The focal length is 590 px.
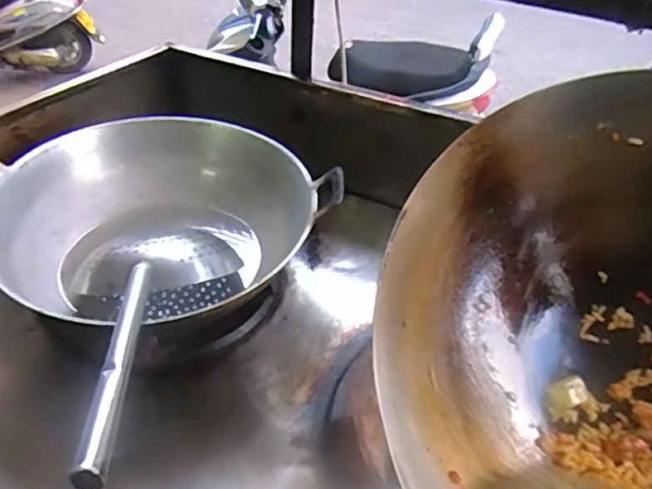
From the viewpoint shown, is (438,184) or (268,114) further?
(268,114)

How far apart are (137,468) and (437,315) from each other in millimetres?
364

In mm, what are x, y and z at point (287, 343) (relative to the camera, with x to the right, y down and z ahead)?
(-48, 117, 716)

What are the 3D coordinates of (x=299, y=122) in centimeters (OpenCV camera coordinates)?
(-4.1, -18.7, 89.3)

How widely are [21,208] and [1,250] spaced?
0.258 ft

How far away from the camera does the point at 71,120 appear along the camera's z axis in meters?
0.790

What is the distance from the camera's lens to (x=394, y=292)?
0.388 metres

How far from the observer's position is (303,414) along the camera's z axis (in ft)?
2.100

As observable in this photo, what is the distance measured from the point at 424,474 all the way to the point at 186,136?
625mm

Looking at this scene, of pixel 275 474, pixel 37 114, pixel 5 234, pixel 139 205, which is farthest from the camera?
pixel 139 205

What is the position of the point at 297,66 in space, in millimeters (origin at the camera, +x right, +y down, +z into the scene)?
(-43, -261, 857)

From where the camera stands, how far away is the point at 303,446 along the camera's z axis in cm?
60.8

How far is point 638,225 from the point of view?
0.461 meters

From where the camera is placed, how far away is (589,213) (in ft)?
1.514

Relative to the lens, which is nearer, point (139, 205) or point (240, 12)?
point (139, 205)

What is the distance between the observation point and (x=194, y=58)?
86.5cm

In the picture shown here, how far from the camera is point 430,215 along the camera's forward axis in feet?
1.338

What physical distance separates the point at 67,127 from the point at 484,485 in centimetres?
68.0

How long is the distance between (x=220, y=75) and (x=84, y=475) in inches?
24.32

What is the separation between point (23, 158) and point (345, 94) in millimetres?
442

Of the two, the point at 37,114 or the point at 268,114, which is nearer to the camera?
the point at 37,114

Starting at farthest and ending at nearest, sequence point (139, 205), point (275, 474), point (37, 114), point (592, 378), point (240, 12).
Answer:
point (240, 12) → point (139, 205) → point (37, 114) → point (275, 474) → point (592, 378)

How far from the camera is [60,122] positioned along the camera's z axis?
78.4cm
